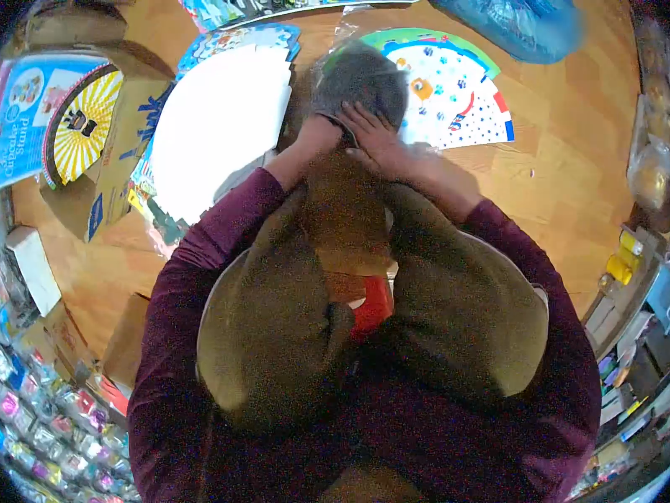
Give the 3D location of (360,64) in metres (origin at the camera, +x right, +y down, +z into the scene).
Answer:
(0.042, -0.327, 0.363)

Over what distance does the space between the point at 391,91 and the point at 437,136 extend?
13.0cm

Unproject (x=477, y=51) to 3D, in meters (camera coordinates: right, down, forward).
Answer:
(0.278, -0.396, 0.330)

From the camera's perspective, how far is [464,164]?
480 mm

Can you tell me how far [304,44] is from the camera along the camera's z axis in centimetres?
37.1

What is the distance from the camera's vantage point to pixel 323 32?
0.35 metres

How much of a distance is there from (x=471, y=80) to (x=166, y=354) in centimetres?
63.3

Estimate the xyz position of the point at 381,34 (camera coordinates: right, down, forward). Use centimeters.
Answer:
(8.1, -38.6, 33.0)

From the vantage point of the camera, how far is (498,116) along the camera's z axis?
1.329 feet

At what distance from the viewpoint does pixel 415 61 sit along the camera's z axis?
0.36 meters

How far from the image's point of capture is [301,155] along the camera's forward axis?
1.097ft

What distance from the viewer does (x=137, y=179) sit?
0.44m

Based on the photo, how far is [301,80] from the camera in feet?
1.31

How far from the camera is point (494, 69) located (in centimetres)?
34.6
